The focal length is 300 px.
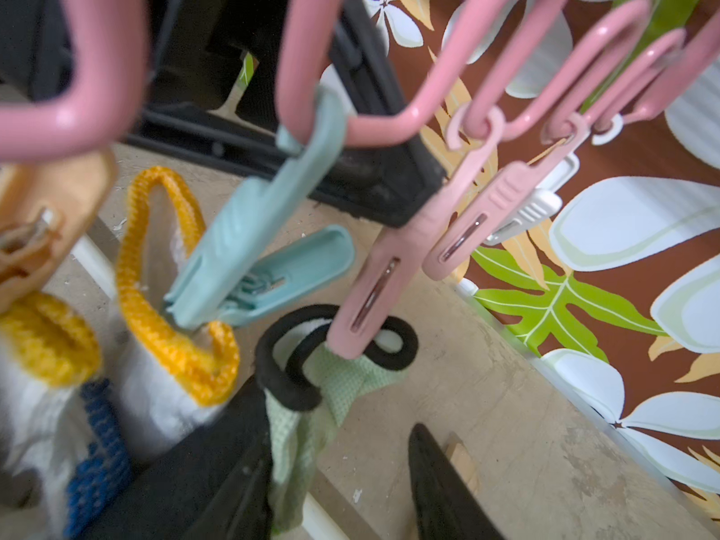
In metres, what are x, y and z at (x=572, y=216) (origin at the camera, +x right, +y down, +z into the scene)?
(0.202, -0.048, 0.302)

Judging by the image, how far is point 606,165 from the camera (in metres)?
0.270

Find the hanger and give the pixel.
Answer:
(383,128)

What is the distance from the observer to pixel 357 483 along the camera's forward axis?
0.713 feet

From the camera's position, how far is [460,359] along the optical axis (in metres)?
0.317

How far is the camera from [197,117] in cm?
6.2

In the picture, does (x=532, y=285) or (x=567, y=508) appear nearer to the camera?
(x=567, y=508)

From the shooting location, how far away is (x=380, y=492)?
0.725ft

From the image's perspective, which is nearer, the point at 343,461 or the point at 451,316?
the point at 343,461

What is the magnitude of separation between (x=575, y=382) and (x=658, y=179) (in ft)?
0.790

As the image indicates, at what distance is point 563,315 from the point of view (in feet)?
1.173

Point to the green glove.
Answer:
[346, 374]

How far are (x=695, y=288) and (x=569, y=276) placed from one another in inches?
3.49

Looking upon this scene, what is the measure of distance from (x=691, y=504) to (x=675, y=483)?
0.023 meters

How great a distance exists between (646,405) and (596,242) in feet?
0.658

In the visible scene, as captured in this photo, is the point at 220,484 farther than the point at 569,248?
No

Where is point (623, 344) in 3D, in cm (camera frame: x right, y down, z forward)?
(27.8, 7.4, 33.9)

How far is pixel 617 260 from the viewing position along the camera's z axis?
30.2 centimetres

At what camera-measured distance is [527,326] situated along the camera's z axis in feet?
1.274
